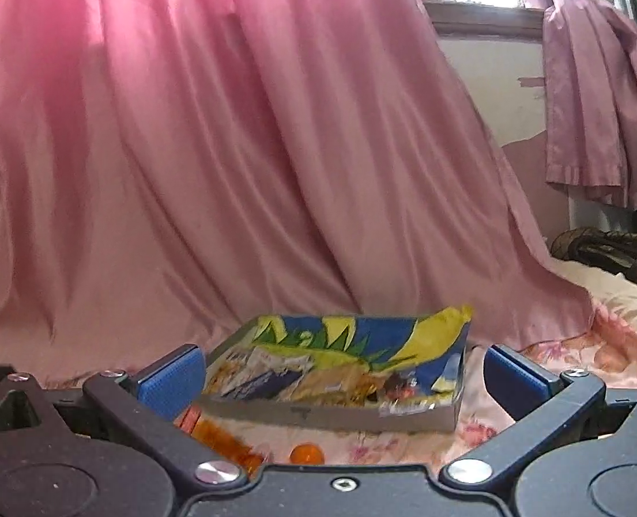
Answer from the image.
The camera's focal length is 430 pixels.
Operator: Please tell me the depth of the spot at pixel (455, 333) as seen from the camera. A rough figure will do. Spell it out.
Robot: fifty-nine centimetres
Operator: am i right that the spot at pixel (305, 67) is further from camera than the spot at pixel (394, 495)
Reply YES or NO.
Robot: YES
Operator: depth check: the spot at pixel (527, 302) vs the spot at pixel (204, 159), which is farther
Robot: the spot at pixel (204, 159)
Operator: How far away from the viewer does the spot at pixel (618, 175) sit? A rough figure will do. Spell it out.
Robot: seventy centimetres
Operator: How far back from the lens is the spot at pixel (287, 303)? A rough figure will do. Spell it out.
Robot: seventy-seven centimetres
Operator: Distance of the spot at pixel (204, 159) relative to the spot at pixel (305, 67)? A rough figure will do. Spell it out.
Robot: twenty-three centimetres
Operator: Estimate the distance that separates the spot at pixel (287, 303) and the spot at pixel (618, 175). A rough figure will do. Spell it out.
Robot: seventy centimetres
